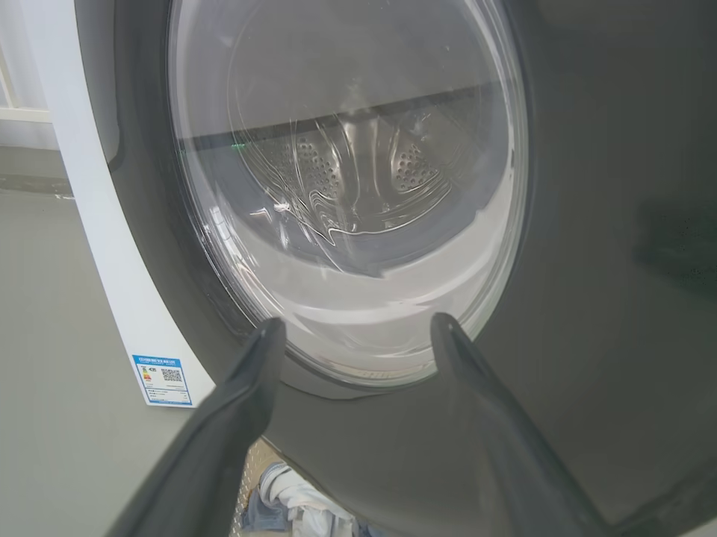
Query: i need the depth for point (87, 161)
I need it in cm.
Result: 35.6 cm.
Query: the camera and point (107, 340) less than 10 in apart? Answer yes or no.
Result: No.
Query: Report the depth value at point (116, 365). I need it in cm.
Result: 64.3 cm.
